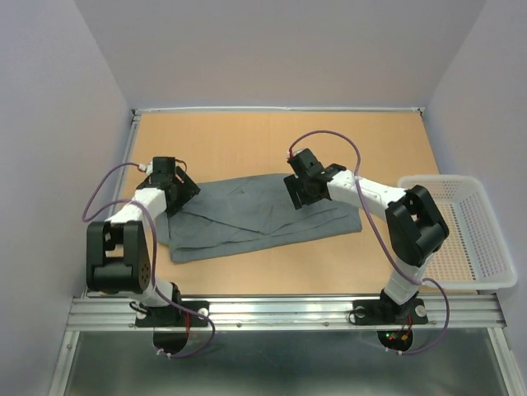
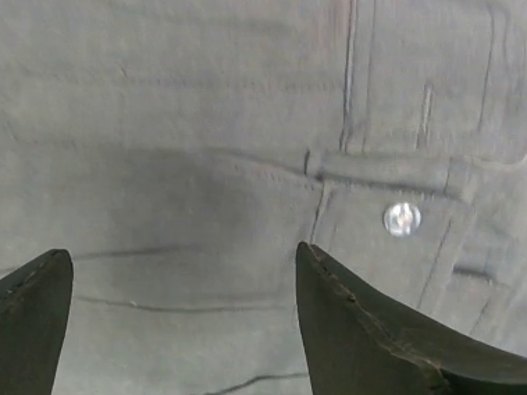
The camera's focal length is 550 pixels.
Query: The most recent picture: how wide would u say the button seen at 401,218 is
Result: approximately 1.5 centimetres
